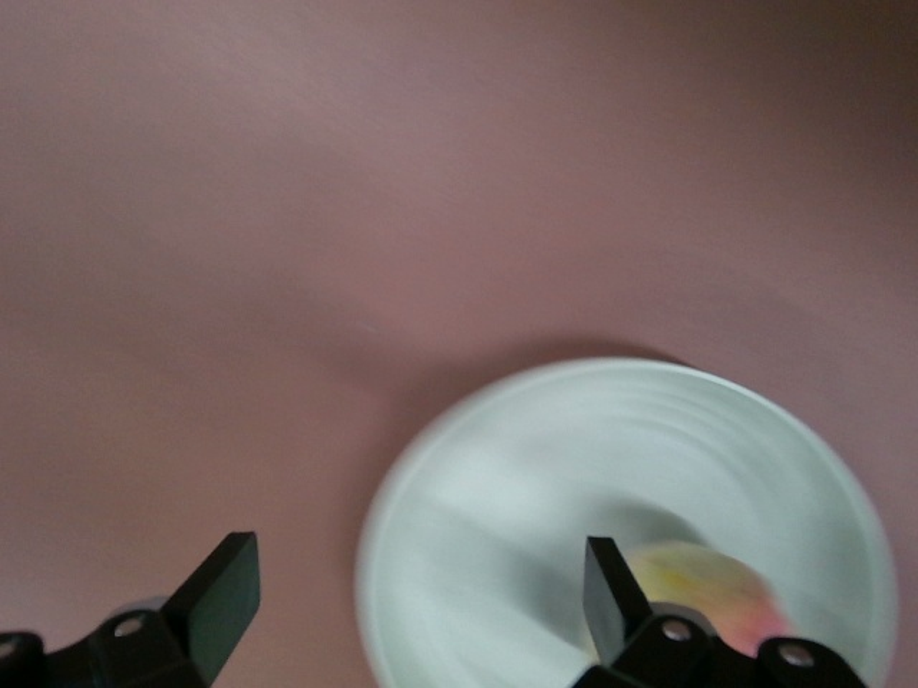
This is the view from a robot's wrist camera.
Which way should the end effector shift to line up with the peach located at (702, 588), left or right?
Right.

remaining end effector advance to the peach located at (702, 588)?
4.7 centimeters.

